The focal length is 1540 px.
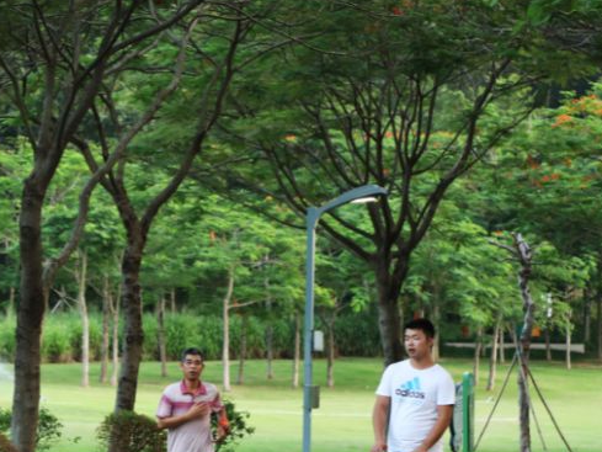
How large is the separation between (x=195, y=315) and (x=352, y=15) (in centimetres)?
5143

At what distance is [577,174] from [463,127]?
4532 millimetres

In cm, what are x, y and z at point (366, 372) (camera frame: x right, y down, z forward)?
(300, 674, 7089)

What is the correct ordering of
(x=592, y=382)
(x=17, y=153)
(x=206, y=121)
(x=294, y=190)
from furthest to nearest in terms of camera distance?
(x=592, y=382), (x=17, y=153), (x=294, y=190), (x=206, y=121)

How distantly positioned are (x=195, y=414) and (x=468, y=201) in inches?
1126

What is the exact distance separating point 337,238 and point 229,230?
105 ft

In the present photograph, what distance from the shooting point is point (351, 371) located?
71283 mm

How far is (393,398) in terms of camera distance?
11698 mm

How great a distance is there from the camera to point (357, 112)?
26.3 m

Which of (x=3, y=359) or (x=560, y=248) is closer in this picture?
(x=560, y=248)

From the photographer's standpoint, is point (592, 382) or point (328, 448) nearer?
point (328, 448)

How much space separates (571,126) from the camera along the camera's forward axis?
30.7 m

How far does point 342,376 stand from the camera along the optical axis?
69.7m

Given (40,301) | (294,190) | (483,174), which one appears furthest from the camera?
(483,174)

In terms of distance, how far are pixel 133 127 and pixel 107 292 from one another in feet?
128

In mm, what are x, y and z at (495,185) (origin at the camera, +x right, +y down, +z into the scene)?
(4084, -849, 32793)

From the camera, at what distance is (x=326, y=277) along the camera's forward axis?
200ft

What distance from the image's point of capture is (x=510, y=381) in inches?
2911

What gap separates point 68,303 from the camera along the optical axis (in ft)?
237

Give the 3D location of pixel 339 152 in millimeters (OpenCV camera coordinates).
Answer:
(782, -1524, 31970)

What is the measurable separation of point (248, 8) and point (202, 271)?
3772cm

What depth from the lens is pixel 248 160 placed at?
2848 cm

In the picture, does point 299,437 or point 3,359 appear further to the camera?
point 3,359
